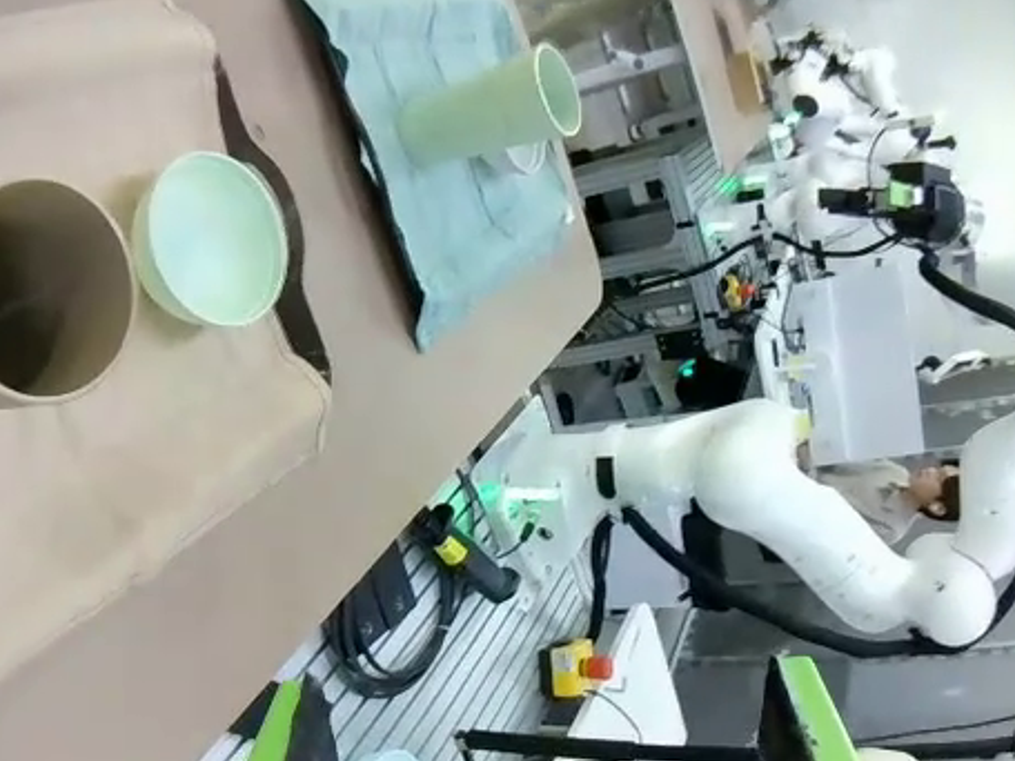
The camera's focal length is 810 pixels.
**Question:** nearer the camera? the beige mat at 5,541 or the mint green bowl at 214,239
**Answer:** the beige mat

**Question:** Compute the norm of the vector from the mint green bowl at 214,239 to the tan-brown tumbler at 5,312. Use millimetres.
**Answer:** 184 mm

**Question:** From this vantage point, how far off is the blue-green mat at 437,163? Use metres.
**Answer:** 0.765 m

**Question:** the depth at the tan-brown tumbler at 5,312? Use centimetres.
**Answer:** 32.7 cm

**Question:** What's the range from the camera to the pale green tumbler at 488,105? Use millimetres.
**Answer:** 679 mm

